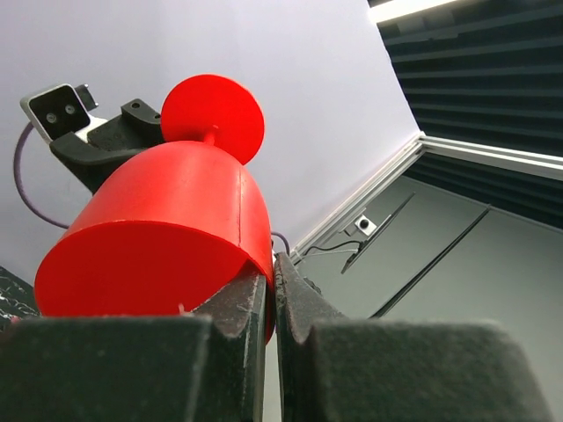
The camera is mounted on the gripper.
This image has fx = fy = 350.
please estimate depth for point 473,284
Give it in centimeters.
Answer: I'd estimate 261.3cm.
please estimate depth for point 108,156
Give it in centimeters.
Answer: I'd estimate 25.6cm.
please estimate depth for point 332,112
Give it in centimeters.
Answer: I'd estimate 84.2cm.
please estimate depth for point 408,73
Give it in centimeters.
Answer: I'd estimate 277.1cm.
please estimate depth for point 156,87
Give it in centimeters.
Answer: I'd estimate 68.9cm.
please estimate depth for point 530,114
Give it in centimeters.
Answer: I'd estimate 211.4cm.
